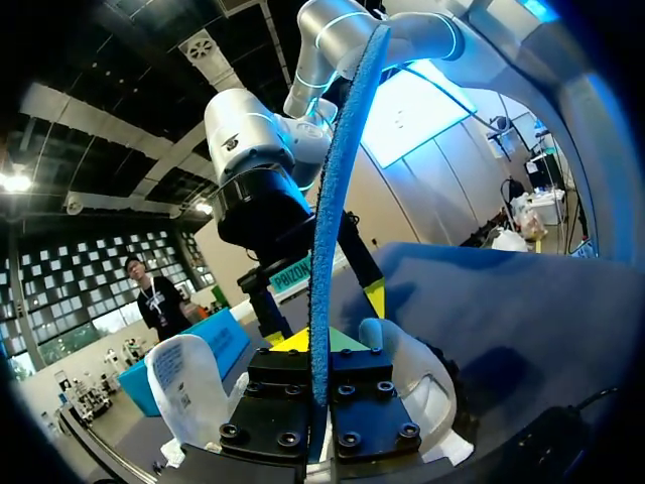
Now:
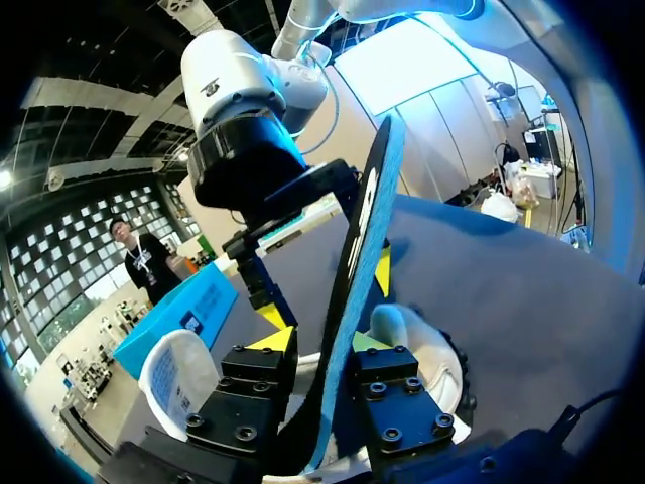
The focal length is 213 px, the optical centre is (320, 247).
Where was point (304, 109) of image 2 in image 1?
[311, 164]
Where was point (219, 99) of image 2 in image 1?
[238, 153]
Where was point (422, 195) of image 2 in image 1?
[432, 241]
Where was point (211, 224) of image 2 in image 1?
[225, 273]
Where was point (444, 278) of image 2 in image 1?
[448, 312]
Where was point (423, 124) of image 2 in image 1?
[430, 171]
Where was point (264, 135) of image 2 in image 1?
[275, 185]
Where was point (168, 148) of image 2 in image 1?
[186, 196]
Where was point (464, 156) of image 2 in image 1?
[471, 198]
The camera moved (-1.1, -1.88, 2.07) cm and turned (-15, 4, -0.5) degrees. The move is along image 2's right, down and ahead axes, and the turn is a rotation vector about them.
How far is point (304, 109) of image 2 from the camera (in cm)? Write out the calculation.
Match in image 1: (311, 164)
Lens distortion: too large to triangulate
Depth ≈ 26.0 cm
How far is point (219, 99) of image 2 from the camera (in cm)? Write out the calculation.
Match in image 1: (238, 153)
Lens distortion: too large to triangulate
Depth ≈ 13.6 cm
